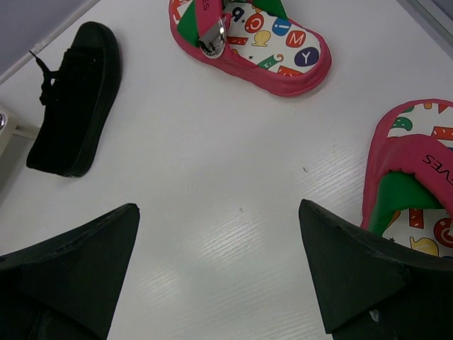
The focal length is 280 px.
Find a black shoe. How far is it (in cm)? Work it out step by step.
Location: (79, 91)
Endpoints: (68, 175), (82, 25)
Size in the image = √((82 − 68)² + (175 − 25)²) = 151 px
Real size ≈ 23.8 cm
Distance = focal length × real size ÷ size in the image = 280 × 23.8 ÷ 151 = 44.1 cm
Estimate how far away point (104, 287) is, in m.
0.11
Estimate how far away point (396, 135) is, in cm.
27.3
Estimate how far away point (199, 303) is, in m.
0.34
